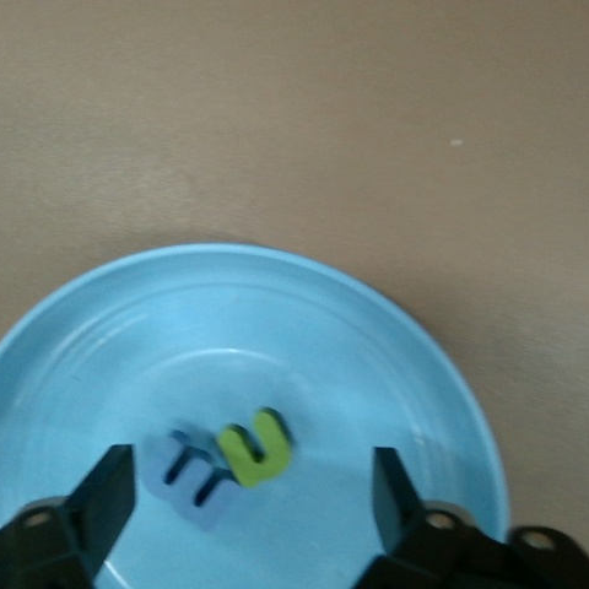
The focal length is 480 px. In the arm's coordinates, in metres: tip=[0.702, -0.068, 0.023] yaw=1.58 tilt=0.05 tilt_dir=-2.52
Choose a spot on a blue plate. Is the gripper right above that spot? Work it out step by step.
Blue plate: pixel (47, 369)
Where the gripper would land: (256, 463)
Offset right in the picture: about -0.077 m
Offset up in the picture: about 0.037 m
Picture right, in the arm's axes = (cos(yaw), sin(yaw)) = (cos(1.58), sin(1.58)) = (-0.009, 1.000)
Picture up, in the arm's axes = (-sin(yaw), cos(yaw)) = (-1.000, -0.009)
Move = offset right * picture right + offset up * picture up = -0.077 * (-0.009, 1.000) + 0.037 * (-1.000, -0.009) = (-0.036, -0.077) m
Target = tip + move = (0.702, -0.068) + (-0.036, -0.077) = (0.666, -0.145) m
Length of the move = sqrt((-0.036)^2 + (-0.077)^2) = 0.085 m
Lined up (within 0.02 m)? 0.085 >= 0.02, so no
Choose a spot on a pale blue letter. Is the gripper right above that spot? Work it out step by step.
Pale blue letter: pixel (183, 471)
Where the gripper would land: (256, 463)
Offset right in the picture: about -0.028 m
Offset up in the picture: about -0.004 m
Picture right, in the arm's axes = (cos(yaw), sin(yaw)) = (cos(1.58), sin(1.58)) = (-0.009, 1.000)
Picture up, in the arm's axes = (-sin(yaw), cos(yaw)) = (-1.000, -0.009)
Move = offset right * picture right + offset up * picture up = -0.028 * (-0.009, 1.000) + (-0.004) * (-1.000, -0.009) = (0.004, -0.028) m
Target = tip + move = (0.702, -0.068) + (0.004, -0.028) = (0.706, -0.096) m
Length of the move = sqrt(0.004^2 + (-0.028)^2) = 0.028 m
Lined up (within 0.02 m)? 0.028 >= 0.02, so no
